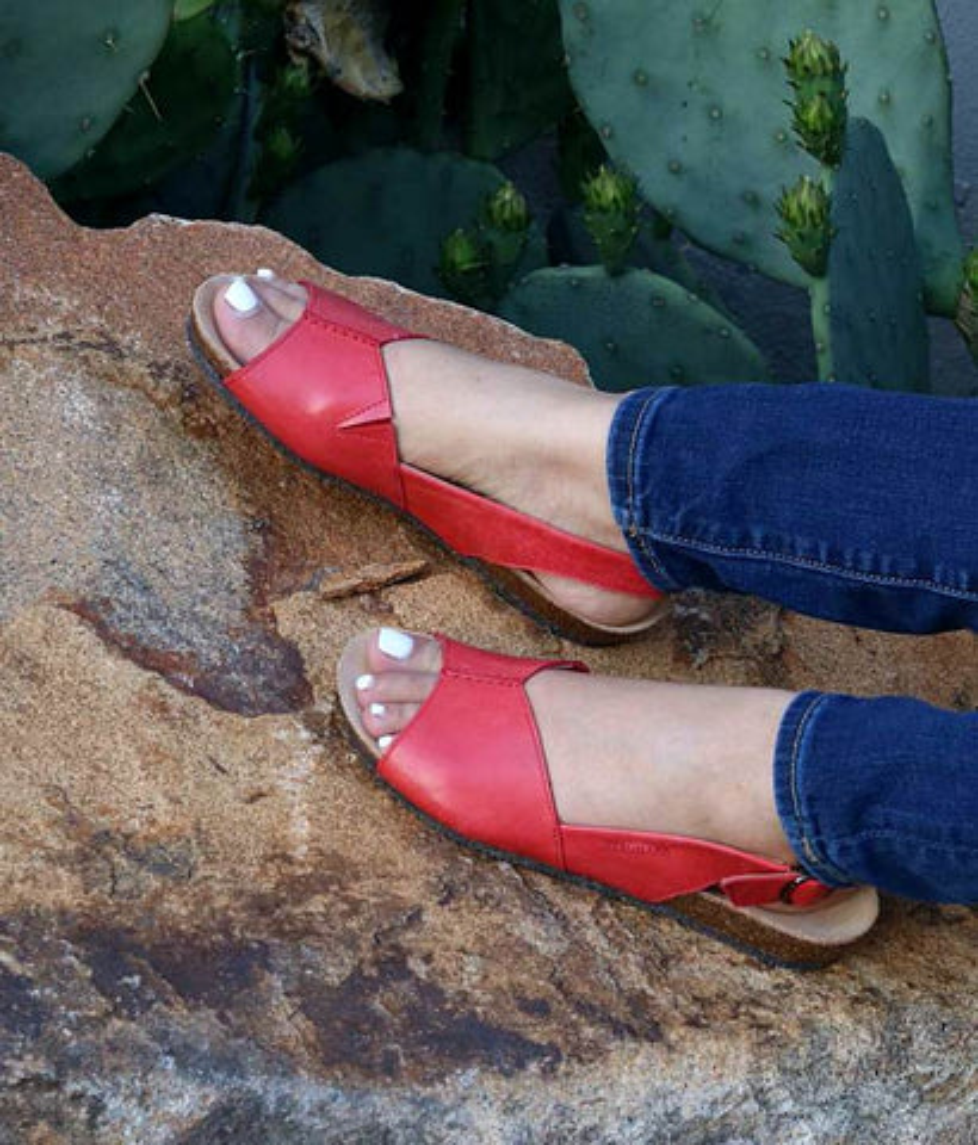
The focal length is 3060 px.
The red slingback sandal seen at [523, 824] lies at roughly one hundred twenty-nine centimetres from the camera.
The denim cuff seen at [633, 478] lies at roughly one hundred thirty-five centimetres from the camera.
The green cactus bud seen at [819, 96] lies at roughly one hundred sixty centimetres from the camera.
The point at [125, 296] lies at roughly one hundred fifty-two centimetres from the camera.
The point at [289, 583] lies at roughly one hundred forty-two centimetres from the camera.
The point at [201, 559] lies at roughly one hundred forty-one centimetres from the camera.
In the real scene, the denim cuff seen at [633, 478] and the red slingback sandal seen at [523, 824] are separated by seventeen centimetres, point to point.
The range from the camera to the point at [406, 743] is one hundred thirty centimetres.
